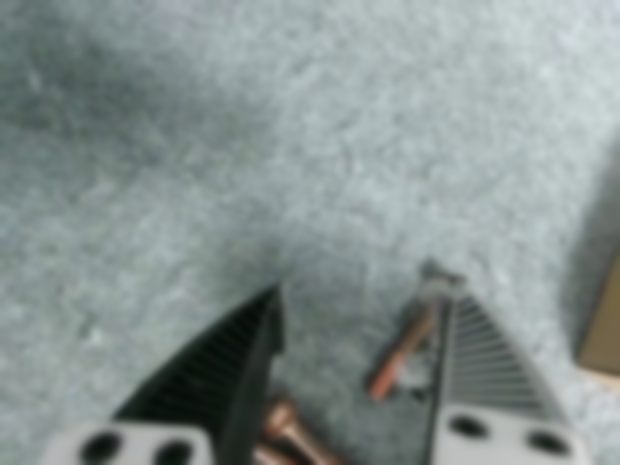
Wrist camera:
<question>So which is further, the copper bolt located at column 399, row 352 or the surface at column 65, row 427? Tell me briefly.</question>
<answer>Looks like the copper bolt located at column 399, row 352.</answer>
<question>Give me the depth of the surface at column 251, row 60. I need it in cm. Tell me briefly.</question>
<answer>Around 21.9 centimetres.</answer>
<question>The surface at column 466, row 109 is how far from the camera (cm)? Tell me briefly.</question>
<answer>Looks like 25.5 centimetres.</answer>
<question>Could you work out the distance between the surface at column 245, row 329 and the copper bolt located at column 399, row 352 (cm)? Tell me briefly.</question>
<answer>Roughly 12.8 centimetres.</answer>
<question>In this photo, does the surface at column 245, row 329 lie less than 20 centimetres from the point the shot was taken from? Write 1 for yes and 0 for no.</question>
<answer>1</answer>
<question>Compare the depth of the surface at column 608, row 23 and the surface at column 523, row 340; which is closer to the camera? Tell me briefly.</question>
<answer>Going with the surface at column 523, row 340.</answer>
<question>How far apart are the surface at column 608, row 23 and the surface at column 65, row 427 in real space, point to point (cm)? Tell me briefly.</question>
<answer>Straight line: 40.0 centimetres.</answer>
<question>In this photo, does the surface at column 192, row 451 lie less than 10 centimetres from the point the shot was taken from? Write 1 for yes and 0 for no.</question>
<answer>1</answer>
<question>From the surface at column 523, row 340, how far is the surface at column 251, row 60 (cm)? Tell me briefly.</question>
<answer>Close to 21.0 centimetres.</answer>
